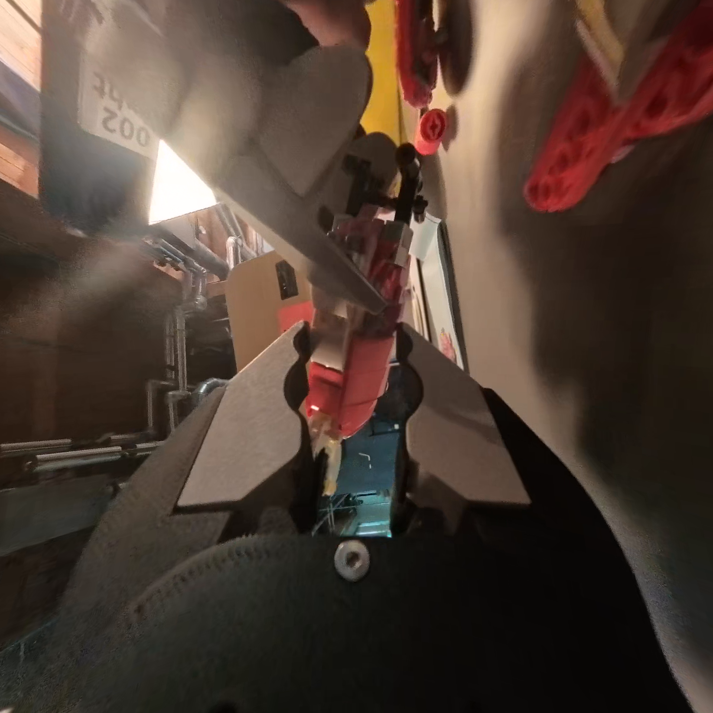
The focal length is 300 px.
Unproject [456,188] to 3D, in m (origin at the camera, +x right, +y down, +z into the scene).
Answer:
(0.056, -0.095, 0.169)

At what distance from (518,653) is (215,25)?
0.160 m

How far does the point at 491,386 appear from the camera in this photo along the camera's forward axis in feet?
0.545

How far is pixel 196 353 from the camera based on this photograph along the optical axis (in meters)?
3.613

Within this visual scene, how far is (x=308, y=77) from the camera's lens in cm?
9.0

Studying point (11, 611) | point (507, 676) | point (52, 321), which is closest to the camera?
point (507, 676)

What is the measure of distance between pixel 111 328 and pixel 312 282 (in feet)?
10.872

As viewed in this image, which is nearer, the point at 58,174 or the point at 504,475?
the point at 504,475

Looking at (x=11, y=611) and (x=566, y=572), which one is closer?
(x=566, y=572)

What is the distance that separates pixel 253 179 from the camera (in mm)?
91

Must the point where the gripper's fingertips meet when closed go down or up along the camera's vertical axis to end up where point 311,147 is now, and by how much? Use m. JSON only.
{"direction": "up", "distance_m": 0.050}

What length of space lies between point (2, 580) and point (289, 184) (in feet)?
9.158

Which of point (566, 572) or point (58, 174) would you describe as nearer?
point (566, 572)

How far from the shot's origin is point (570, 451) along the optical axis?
0.092m

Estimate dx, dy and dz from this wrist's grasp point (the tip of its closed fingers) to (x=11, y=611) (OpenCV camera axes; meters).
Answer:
(-1.910, 1.425, 1.503)

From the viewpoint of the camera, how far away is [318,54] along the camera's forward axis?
3.45 inches

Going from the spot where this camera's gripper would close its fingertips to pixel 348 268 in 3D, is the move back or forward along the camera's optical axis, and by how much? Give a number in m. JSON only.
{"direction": "back", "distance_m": 0.055}

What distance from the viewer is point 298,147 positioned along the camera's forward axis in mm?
94

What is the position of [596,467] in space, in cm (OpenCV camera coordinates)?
(6.4, 3.0, 8.0)

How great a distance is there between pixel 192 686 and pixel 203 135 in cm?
12.5

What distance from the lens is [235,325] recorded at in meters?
0.601

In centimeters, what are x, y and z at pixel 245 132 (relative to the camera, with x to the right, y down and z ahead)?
(-3.4, -6.9, 9.2)

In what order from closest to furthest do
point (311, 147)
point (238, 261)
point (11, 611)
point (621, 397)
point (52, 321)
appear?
point (621, 397) → point (311, 147) → point (11, 611) → point (52, 321) → point (238, 261)

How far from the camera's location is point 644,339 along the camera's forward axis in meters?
0.058

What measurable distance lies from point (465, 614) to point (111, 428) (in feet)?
10.619

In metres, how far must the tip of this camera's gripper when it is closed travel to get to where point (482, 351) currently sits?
0.075

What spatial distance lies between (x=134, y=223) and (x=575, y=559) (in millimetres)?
234
